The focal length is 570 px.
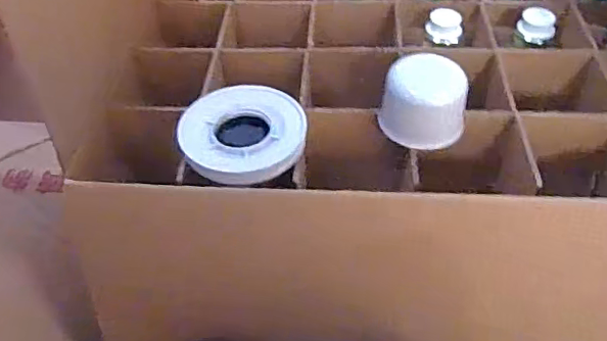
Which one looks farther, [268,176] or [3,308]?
[3,308]

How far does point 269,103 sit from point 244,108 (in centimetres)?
2.6

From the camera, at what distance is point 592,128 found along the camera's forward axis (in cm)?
60.9

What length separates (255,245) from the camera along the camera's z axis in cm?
67.9

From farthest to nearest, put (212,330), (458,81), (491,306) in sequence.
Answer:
(212,330), (491,306), (458,81)

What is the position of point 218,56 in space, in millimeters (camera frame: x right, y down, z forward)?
(-106, -141, 705)

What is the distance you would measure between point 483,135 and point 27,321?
561 millimetres

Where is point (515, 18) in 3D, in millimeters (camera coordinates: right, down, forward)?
(262, -188, 705)

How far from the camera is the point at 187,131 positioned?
558 mm

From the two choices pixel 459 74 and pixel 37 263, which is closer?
pixel 459 74

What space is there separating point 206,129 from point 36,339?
0.346 meters

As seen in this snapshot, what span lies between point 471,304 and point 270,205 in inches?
9.87

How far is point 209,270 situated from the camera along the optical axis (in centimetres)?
67.4

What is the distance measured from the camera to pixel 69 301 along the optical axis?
0.712 meters

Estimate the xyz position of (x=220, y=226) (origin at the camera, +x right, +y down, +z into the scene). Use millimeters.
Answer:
(-99, 66, 680)

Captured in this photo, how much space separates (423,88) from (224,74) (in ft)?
0.918

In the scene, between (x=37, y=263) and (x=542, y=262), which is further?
(x=37, y=263)

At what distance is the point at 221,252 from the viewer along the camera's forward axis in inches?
26.67

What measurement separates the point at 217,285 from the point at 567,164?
42.5 centimetres

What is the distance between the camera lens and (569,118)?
24.41 inches

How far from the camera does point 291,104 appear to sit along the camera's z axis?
580 millimetres

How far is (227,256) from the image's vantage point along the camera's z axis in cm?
67.8

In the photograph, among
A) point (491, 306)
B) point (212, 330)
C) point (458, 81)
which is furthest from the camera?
point (212, 330)
